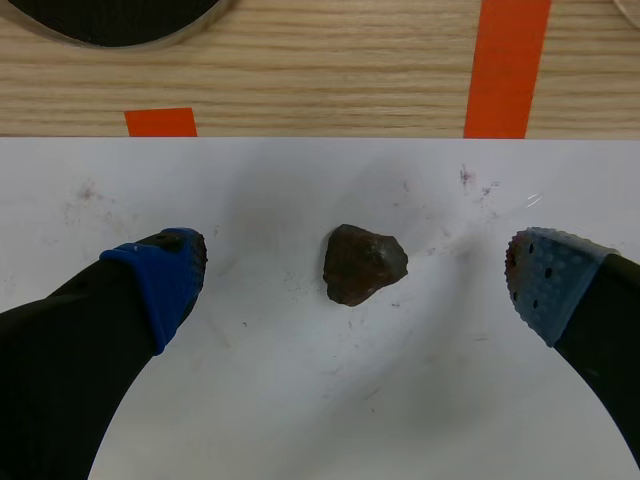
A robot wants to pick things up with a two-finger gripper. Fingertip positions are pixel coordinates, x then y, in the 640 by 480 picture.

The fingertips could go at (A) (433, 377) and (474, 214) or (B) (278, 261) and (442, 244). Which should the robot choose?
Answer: B

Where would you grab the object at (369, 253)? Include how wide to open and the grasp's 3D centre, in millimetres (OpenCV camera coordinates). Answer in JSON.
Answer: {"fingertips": [[290, 287], [432, 236]], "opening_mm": 50, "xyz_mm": [12, 5, 132]}

